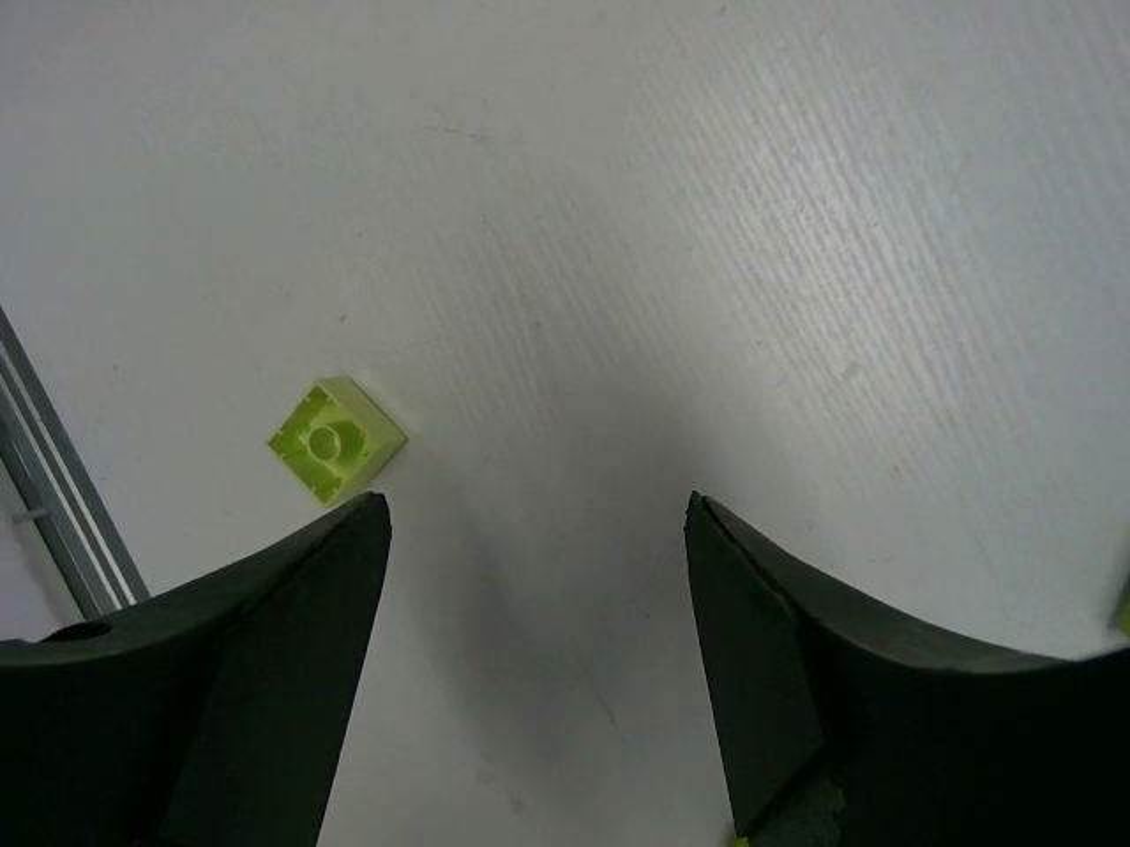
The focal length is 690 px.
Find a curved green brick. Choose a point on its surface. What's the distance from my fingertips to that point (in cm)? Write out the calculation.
Where the fingertips would meet: at (536, 511), depth ≈ 14.9 cm
Curved green brick: at (336, 440), depth ≈ 23.0 cm
Forward = object depth − fingertip depth = 23.0 − 14.9 = 8.1 cm
Right of the fingertips ≈ -7.0 cm
Down from the fingertips ≈ -1.5 cm
Total distance = √(forward² + right² + down²) = √(8.1² + (-7.0)² + (-1.5)²) = 10.8 cm
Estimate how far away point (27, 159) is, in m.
0.267
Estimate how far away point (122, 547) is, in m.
0.283
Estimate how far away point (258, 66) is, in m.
0.241
